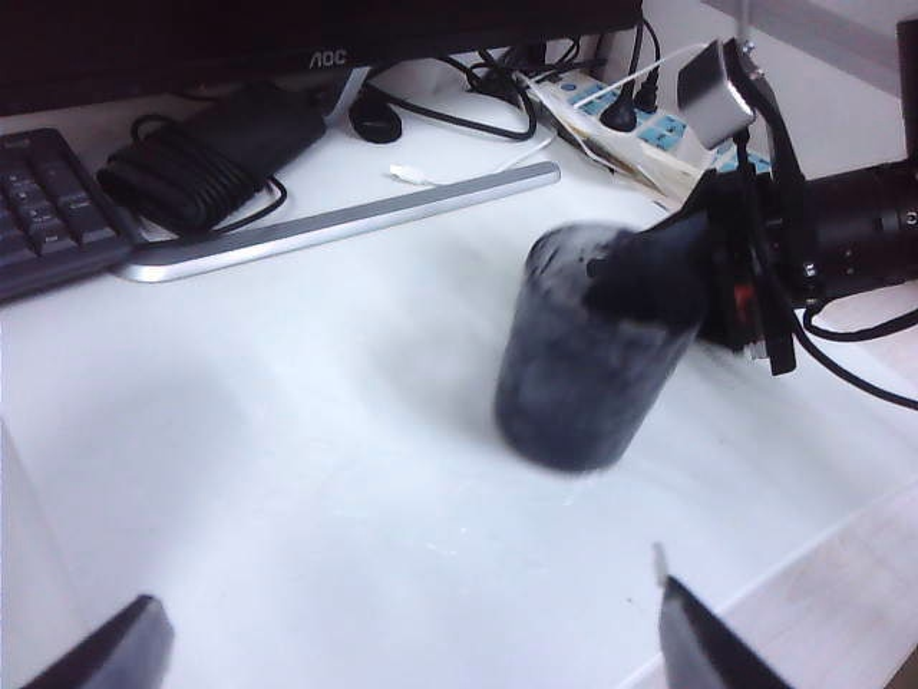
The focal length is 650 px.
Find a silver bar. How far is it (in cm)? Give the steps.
Pixel: (346, 218)
Endpoints: (115, 272), (560, 178)
Apparent size = sqrt((560 - 115)^2 + (272 - 178)^2) = 455 px
Physical size: about 31.2 cm
Distance from the camera = focal length * physical size / apparent size = 650 * 31.2 / 455 = 44.6 cm
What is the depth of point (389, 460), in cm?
30.3
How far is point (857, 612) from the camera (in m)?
0.290
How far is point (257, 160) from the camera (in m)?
0.416
